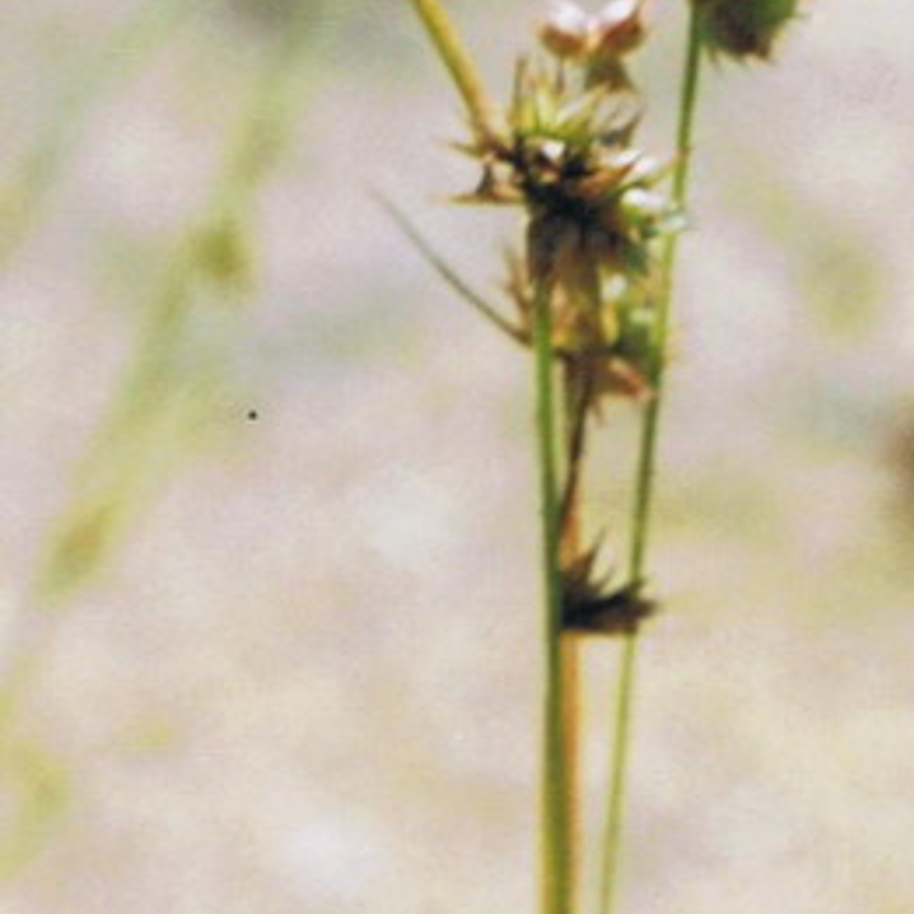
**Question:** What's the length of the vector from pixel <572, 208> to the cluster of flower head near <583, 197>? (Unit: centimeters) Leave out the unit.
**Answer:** 0.1

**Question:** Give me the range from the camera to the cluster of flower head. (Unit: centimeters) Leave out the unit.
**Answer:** 20.9

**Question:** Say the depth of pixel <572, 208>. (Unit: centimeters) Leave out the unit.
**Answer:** 21.0

